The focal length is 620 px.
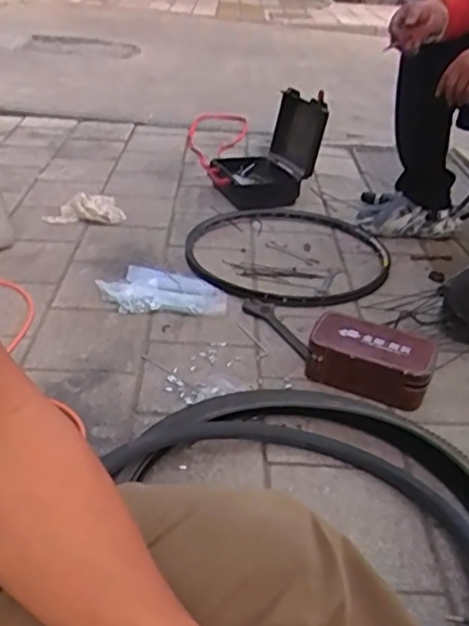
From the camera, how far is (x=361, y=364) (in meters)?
1.160

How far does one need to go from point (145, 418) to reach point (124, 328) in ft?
1.035

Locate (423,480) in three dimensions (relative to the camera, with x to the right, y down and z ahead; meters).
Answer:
(0.306, 0.273, 0.994)

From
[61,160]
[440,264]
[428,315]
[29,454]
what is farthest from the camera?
[61,160]

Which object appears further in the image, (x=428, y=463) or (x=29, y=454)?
(x=428, y=463)

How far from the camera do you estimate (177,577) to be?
1.398ft

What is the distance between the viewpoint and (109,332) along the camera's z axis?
4.460 ft

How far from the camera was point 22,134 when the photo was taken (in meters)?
2.495

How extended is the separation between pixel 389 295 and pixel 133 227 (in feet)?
2.461

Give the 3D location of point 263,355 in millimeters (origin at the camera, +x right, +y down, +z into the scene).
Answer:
(61, 92, 1311)

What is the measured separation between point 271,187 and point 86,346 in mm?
996

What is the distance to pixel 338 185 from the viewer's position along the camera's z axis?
7.046 feet

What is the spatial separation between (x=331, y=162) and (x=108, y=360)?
1.469m

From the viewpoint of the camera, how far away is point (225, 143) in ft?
8.353

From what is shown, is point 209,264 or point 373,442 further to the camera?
point 209,264

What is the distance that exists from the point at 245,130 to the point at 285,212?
2.717 feet

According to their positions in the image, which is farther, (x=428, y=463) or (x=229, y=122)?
(x=229, y=122)

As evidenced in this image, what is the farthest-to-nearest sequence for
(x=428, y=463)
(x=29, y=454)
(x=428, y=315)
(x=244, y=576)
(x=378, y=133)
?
(x=378, y=133), (x=428, y=315), (x=428, y=463), (x=244, y=576), (x=29, y=454)

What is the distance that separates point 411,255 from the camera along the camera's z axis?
5.683 ft

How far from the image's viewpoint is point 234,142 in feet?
8.427

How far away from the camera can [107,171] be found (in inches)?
87.00

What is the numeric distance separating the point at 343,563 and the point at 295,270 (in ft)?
3.925

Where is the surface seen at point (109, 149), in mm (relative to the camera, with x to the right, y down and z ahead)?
(-471, -605, 2370)
